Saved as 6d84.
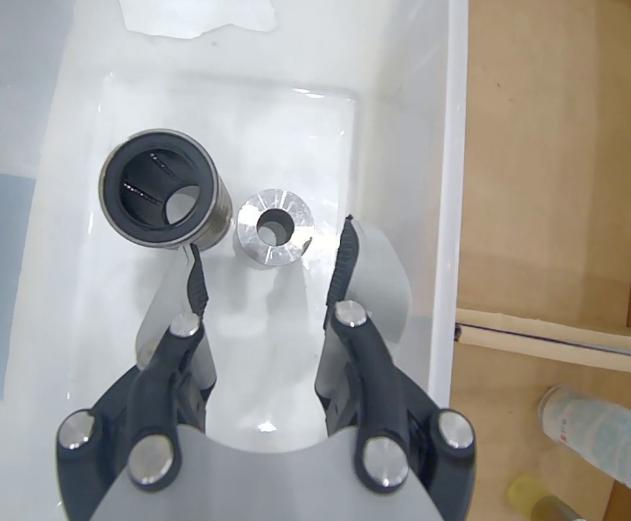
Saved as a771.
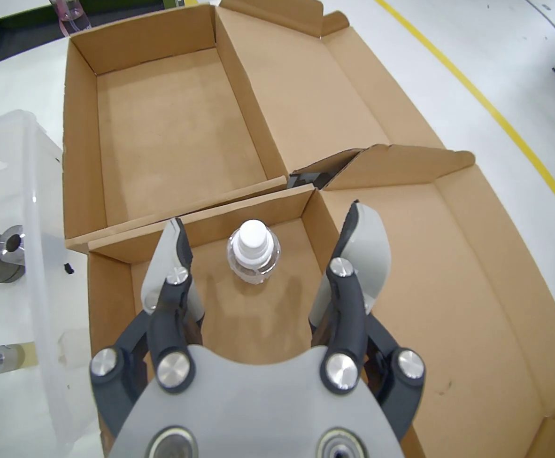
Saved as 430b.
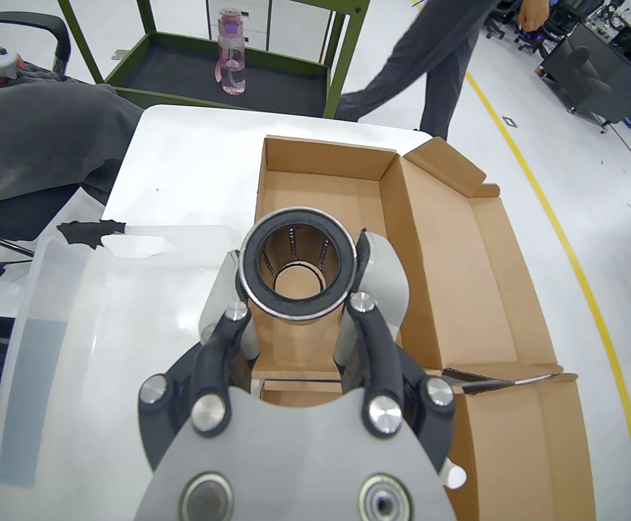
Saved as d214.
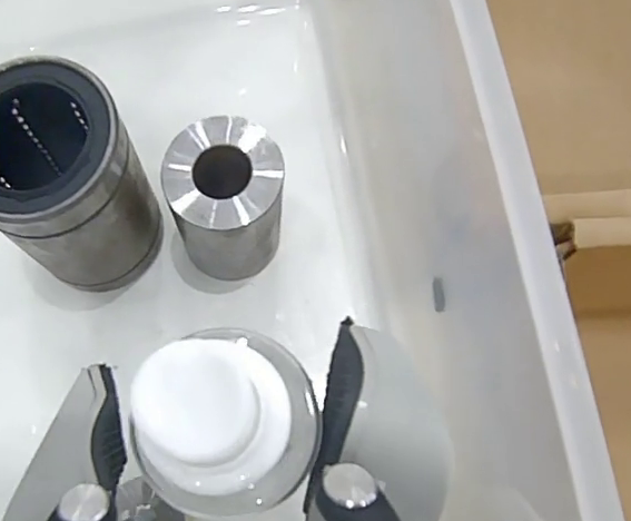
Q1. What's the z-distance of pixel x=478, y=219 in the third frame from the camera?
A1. 444 millimetres

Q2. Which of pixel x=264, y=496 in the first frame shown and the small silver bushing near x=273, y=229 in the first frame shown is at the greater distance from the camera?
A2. The small silver bushing near x=273, y=229 in the first frame shown

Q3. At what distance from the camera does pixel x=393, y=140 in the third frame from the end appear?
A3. 332 millimetres

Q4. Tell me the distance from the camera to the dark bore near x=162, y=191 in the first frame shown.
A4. 161 millimetres

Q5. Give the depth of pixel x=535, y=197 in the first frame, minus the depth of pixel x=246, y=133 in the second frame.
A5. -79 millimetres

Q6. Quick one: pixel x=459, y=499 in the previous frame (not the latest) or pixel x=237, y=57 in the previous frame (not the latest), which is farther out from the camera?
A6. Pixel x=237, y=57 in the previous frame (not the latest)

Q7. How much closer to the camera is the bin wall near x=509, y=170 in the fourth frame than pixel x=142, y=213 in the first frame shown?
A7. 22 millimetres

